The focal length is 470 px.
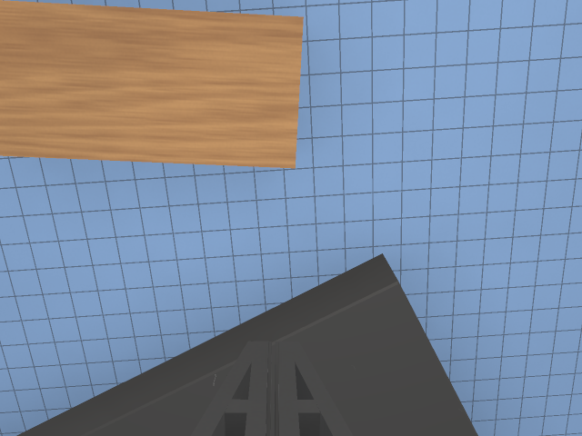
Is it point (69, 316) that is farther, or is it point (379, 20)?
point (69, 316)

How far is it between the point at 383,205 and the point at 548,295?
0.085 m

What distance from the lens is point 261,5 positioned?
165 mm

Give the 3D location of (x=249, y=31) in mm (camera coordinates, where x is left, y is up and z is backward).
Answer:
(12, 56, -141)

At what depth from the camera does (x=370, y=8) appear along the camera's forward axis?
16.6cm

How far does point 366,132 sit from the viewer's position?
18.0cm

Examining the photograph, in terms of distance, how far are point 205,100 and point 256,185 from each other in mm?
47

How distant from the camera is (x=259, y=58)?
0.143 meters

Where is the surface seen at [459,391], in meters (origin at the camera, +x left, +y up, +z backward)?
(-0.078, -0.081, -0.218)

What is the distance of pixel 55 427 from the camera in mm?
204

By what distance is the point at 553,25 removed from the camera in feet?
0.558

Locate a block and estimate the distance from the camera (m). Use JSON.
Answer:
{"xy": [130, 83], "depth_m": 0.144}

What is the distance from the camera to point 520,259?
19.8 centimetres

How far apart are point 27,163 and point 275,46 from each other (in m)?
0.108

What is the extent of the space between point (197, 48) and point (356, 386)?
5.30 inches

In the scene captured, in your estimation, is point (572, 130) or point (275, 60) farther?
point (572, 130)

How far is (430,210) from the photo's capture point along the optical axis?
0.190 meters
